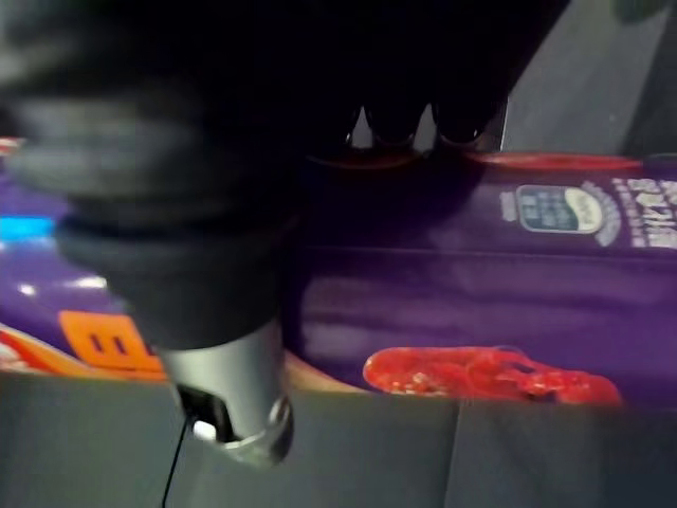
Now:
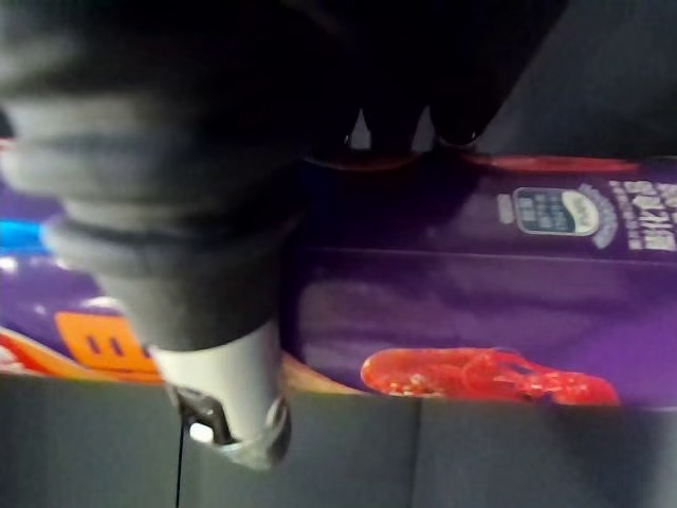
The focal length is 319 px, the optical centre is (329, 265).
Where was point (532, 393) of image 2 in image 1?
on the gripper
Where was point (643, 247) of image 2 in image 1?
moved
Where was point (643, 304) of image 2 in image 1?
moved
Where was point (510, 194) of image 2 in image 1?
moved
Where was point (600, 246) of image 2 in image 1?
moved
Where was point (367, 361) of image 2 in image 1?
moved
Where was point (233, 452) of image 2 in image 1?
on the gripper
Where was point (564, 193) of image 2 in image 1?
moved
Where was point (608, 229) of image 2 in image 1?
moved
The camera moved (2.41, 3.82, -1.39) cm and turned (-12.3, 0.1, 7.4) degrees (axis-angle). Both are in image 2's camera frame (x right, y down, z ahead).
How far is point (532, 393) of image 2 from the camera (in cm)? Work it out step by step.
In image 1: it moves with the camera, so can't triangulate
Depth by eye ≈ 7.8 cm
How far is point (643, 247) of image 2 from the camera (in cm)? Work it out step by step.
In image 1: it moved, so can't triangulate
Depth by eye ≈ 7.0 cm
